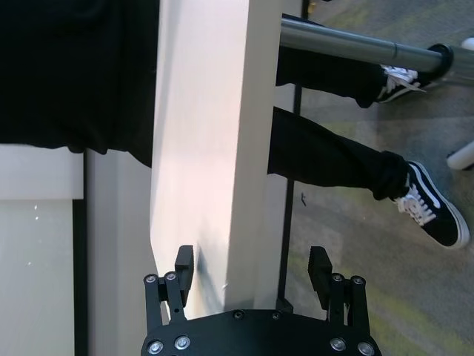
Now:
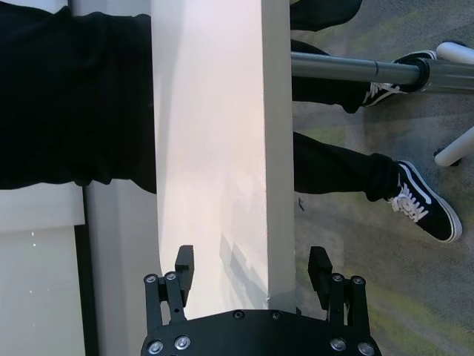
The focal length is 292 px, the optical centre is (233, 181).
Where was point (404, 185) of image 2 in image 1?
[412, 185]
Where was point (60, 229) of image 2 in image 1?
[60, 202]
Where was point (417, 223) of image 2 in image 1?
[422, 227]
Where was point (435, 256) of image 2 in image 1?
[436, 263]
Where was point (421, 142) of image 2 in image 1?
[434, 143]
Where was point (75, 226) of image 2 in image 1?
[74, 200]
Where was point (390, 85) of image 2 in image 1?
[409, 81]
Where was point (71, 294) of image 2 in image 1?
[66, 267]
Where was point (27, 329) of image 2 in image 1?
[20, 298]
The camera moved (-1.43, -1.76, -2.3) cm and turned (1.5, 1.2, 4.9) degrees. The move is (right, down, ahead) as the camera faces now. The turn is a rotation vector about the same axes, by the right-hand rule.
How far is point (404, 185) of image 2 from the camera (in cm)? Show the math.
In image 1: (412, 185)
Lens distortion: small
With the camera's turn undone = (412, 185) rotated by (-1.5, -1.2, -4.9) degrees = (404, 178)
Disparity in y = 178 - 185 = -7 px, too small to triangulate
Depth by eye ~ 84.0 cm
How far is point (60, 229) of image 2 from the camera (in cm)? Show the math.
In image 1: (60, 202)
Lens distortion: small
With the camera's turn undone = (60, 202) rotated by (-1.5, -1.2, -4.9) degrees = (54, 225)
Disparity in x = 54 - 60 = -6 px, too small to triangulate
Depth by eye ~ 117.4 cm
